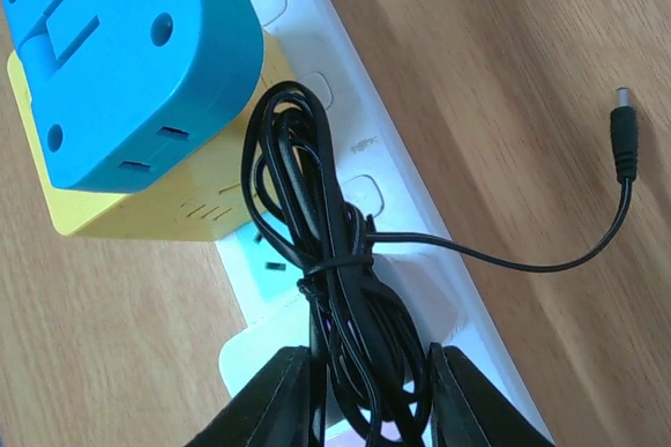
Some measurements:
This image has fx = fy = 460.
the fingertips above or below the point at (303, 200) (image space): below
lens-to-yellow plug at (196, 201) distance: 5.0 in
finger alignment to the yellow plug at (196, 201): left 1.9 in and up 0.7 in
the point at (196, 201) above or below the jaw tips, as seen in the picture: above
